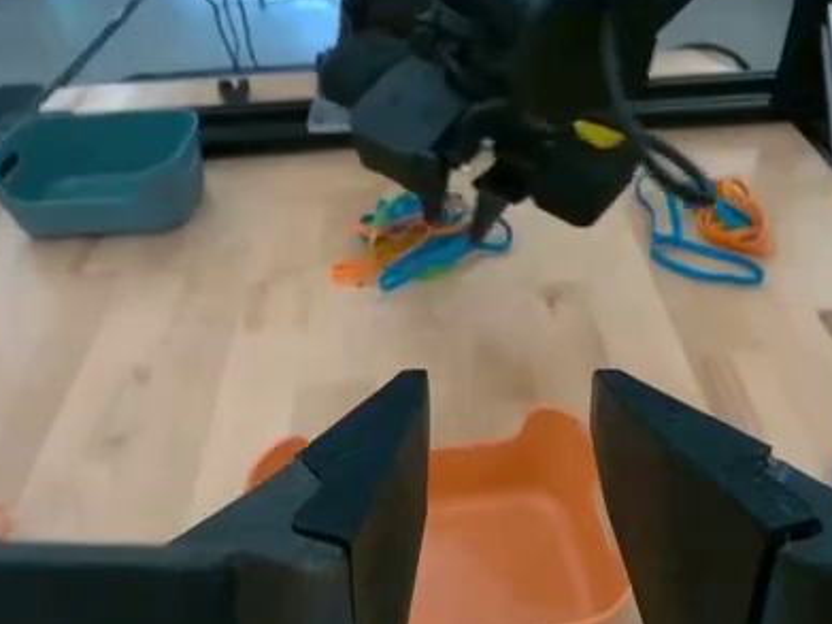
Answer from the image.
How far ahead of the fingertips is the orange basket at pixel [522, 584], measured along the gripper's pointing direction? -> 0.150 m
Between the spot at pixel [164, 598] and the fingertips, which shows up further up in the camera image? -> the fingertips
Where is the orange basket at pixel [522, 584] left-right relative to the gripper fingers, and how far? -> 0.022 m right
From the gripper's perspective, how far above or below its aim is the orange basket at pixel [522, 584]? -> 0.174 m down
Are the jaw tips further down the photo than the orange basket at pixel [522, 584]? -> no
